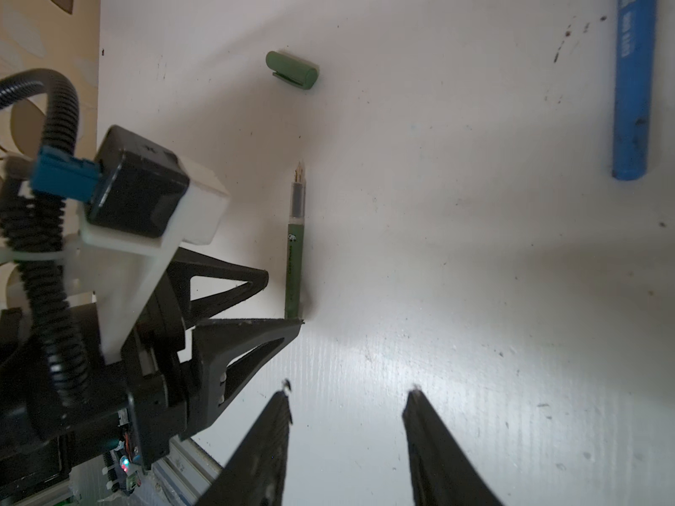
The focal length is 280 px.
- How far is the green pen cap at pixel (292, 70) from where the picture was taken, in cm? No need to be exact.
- The camera is 22 cm from the green pen cap at pixel (292, 70).
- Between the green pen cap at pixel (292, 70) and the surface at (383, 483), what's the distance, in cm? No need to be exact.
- The distance is about 29 cm.
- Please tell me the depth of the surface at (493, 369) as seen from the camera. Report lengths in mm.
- The camera is 148 mm from the surface at (493, 369).
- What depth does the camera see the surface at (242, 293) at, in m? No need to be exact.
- The surface at (242, 293) sits about 0.23 m away.
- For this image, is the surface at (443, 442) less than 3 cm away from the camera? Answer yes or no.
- no
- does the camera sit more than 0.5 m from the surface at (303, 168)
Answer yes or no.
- no
